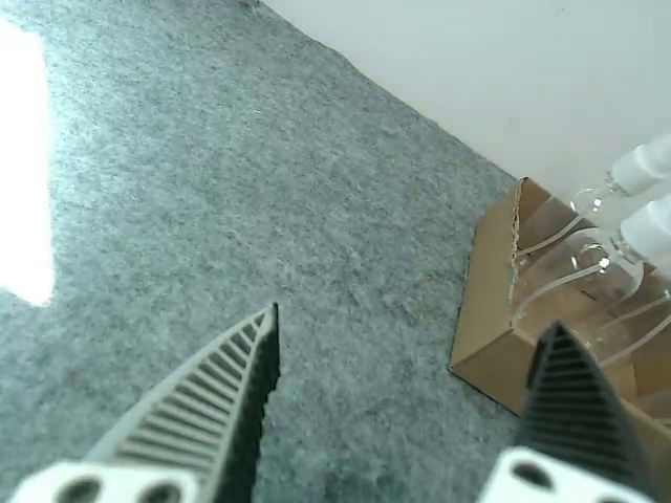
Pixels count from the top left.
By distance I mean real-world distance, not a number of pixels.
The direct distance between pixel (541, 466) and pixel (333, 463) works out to 0.147 meters.
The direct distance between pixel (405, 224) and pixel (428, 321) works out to 0.082 meters.
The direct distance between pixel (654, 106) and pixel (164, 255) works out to 0.403 meters.
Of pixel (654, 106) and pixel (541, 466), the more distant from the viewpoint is pixel (654, 106).
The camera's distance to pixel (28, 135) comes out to 0.247 meters.
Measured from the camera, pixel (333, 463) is 0.209 meters away.
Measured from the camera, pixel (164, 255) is 0.239 meters away.
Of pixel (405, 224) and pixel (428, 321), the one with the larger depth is pixel (405, 224).
